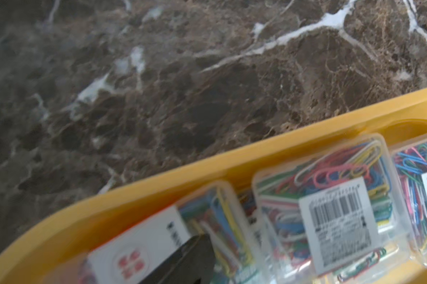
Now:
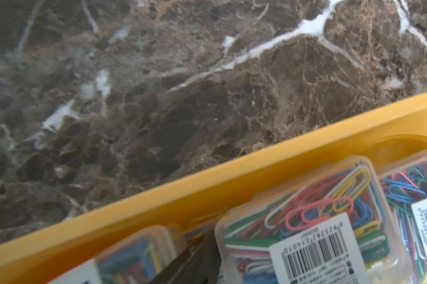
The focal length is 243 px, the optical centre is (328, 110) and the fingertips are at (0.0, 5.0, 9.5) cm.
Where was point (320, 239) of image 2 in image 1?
[341, 196]
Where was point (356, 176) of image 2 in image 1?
[371, 148]
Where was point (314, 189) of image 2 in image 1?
[337, 156]
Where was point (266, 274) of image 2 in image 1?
[293, 222]
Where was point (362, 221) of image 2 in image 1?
[374, 185]
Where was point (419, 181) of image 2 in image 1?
out of view
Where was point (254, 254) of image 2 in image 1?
[284, 205]
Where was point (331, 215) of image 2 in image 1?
[350, 178]
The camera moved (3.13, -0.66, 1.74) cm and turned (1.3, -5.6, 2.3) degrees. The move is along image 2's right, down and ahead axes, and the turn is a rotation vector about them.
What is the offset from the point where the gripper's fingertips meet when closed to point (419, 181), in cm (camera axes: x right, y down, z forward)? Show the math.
In image 1: out of view, so can't triangulate
Estimated depth ≈ 12.8 cm
Right of the camera ≈ 4.8 cm
Down from the camera ≈ 3.5 cm
From the fingertips = (right, down, depth) - fingertips = (4.8, 3.5, 12.8) - (0.0, 5.0, 9.5) = (4.8, -1.5, 3.3) cm
Between the fingers? no
